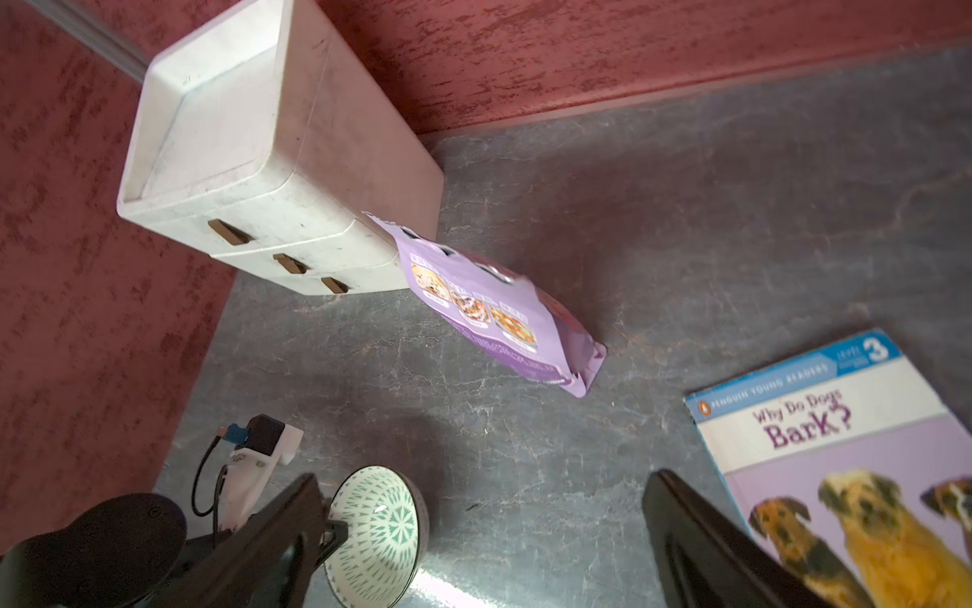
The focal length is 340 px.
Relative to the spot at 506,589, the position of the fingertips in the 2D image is higher.
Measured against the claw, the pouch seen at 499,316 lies right.
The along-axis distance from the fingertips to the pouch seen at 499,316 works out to 6.4 inches.
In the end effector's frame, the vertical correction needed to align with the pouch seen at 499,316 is 1.5 inches down.
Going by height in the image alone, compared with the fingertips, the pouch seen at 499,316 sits higher.
